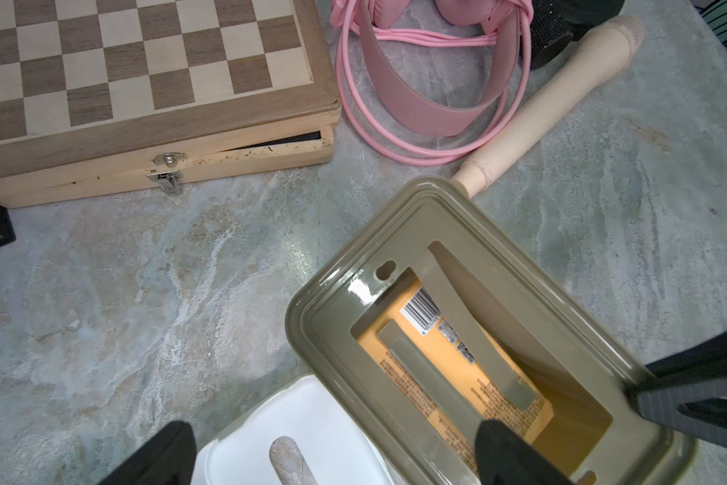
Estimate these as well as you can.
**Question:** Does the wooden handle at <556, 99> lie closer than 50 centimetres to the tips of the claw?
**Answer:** yes

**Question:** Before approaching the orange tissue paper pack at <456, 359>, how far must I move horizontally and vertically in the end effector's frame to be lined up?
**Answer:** In the tool frame, pointing the fingers straight at the orange tissue paper pack at <456, 359> calls for a shift of 3 inches to the right and 2 inches down.

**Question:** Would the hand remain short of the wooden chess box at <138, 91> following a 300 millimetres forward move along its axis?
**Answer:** no

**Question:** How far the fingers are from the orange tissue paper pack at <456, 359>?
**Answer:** The fingertips are 5 inches from the orange tissue paper pack at <456, 359>.

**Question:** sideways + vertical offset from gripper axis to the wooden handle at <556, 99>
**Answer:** To center the wooden handle at <556, 99> on the tool axis, the gripper moves 8 inches to the right and 4 inches up.

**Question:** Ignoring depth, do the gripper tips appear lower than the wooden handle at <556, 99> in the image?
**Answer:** Yes.

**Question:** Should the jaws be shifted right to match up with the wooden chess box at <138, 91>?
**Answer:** no

